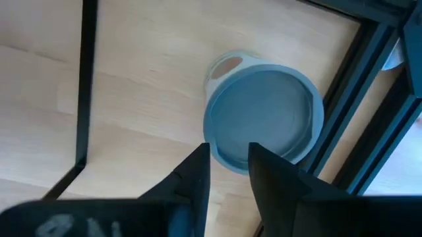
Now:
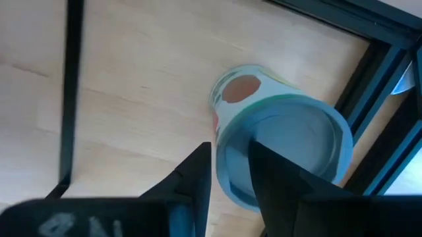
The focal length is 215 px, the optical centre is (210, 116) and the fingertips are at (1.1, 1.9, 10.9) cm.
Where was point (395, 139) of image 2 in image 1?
[389, 115]
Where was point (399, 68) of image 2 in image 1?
[387, 45]
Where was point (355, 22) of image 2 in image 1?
[345, 3]
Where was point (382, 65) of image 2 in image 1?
[371, 42]
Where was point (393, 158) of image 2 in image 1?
[387, 134]
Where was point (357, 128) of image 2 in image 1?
[350, 104]
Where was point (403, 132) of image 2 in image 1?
[396, 107]
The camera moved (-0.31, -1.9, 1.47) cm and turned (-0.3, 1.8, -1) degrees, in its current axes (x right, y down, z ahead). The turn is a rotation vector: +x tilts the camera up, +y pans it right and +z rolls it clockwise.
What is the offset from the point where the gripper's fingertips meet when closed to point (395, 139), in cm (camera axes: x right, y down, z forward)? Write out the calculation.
In image 1: (389, 115)
Lens distortion: small
Corrected for the turn = (389, 115) rotated by (0.3, -1.8, 1) degrees = (378, 117)
Parallax in y = 117 − 139 = -22 px
Pixels from centre = 117 − 116 = 1 px
Depth = (focal length × move down − pixels from centre × move ahead) / parallax = (215 × (-1.9) − 1 × 1.47) / (-22) = (-408.5 − 1.47) / (-22) = -409.97 / (-22) = 18.6 cm
Right of the camera ≈ 16.3 cm
Down from the camera ≈ 2.1 cm
From the fingertips = (right, down, depth) − fingertips = (16.3, 2.1, 18.6) − (1.1, 1.9, 10.9) = (15.2, 0.2, 7.7) cm
Between the fingers? no
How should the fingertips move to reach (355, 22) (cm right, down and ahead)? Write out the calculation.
In image 1: (345, 3)
Lens distortion: small
Corrected for the turn = (345, 3) rotated by (0.3, -1.8, 1) degrees = (338, 6)
Parallax in x = 338 − 355 = -17 px
Pixels from centre = 338 − 210 = 128 px
Depth = (focal length × move right − pixels from centre × move ahead) / parallax = (215 × (-0.31) − 128 × 1.47) / (-17) = (-66.65 − 188.16) / (-17) = -254.81 / (-17) = 15.0 cm
Right of the camera ≈ 10.3 cm
Down from the camera ≈ -6.6 cm
From the fingertips = (right, down, depth) − fingertips = (10.3, -6.6, 15.0) − (1.1, 1.9, 10.9) = (9.2, -8.5, 4.1) cm
Between the fingers? no
